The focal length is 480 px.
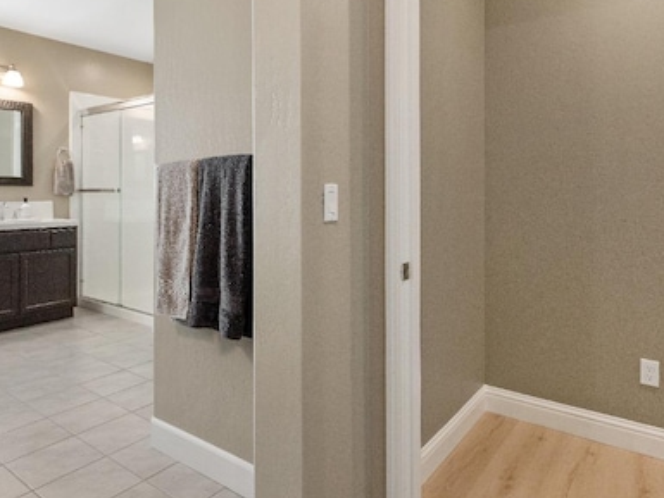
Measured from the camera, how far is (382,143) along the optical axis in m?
1.52

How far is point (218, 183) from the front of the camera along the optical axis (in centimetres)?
171

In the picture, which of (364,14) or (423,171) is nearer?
(364,14)

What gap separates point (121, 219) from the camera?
4.33 meters

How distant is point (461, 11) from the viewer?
82.8 inches

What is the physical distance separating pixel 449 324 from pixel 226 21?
5.03 feet

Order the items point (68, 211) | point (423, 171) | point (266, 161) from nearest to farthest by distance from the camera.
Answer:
1. point (266, 161)
2. point (423, 171)
3. point (68, 211)

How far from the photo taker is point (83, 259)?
4.70m

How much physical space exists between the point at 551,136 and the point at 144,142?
3301mm

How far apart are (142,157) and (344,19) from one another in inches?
128

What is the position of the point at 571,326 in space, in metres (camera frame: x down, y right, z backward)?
(0.35, 1.11, -2.28)

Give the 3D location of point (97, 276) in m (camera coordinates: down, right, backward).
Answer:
(0.25, -2.25, -4.59)

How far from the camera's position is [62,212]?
4.62 m

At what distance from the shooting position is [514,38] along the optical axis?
2.27 m

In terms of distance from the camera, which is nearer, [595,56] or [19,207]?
[595,56]

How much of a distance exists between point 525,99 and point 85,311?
4241 mm

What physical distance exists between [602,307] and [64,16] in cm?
437

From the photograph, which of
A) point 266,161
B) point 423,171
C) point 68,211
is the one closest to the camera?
point 266,161

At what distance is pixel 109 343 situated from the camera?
363cm

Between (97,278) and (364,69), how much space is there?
400 cm

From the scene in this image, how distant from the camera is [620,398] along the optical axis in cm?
219

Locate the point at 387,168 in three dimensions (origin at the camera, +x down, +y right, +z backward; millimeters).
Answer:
(-262, 174, -1502)

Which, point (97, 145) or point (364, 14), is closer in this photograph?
point (364, 14)
